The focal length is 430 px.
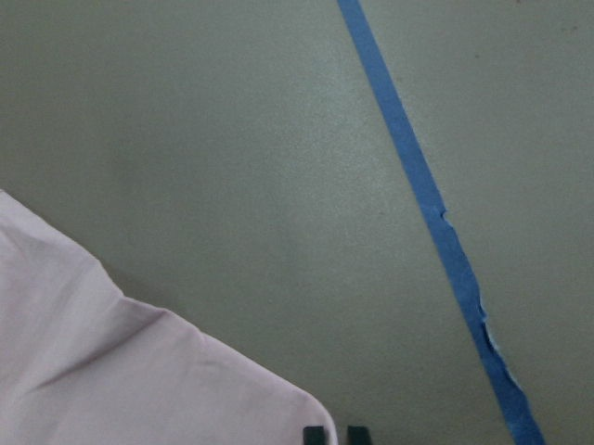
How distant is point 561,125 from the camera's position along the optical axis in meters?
0.19

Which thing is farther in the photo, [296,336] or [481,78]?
[481,78]

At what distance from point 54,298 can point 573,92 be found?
0.25 m

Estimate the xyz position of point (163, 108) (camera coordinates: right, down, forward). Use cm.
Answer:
(-6.7, -5.6, 21.4)

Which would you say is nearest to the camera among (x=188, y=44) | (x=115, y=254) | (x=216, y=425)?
(x=216, y=425)

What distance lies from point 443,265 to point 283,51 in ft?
0.43

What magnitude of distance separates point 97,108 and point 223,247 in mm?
103

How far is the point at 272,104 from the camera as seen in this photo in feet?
0.68

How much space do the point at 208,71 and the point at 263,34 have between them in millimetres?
34

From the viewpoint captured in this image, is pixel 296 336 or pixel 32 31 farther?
pixel 32 31

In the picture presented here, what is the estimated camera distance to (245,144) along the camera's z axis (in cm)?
20.2

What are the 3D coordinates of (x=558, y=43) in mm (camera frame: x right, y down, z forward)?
(122, -84, 200)

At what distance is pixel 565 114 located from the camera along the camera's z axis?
0.617 ft

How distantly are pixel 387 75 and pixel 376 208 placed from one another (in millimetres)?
68

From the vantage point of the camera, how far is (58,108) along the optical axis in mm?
221

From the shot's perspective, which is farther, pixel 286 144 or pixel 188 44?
pixel 188 44

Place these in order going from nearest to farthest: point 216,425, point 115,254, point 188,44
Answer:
point 216,425
point 115,254
point 188,44

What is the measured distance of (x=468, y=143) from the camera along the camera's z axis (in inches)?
7.44

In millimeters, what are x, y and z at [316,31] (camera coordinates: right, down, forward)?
(10, -97, 218)

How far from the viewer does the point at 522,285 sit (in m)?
0.17

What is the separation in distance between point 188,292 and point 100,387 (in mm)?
51

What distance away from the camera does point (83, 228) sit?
197 millimetres

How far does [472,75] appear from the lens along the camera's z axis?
0.20 metres
